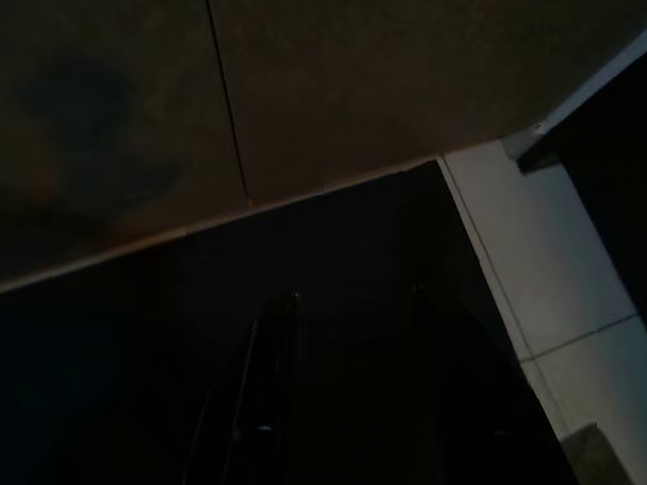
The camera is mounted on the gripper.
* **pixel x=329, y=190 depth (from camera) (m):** 0.795
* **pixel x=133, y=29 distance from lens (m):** 0.291
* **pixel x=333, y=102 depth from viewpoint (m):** 0.478
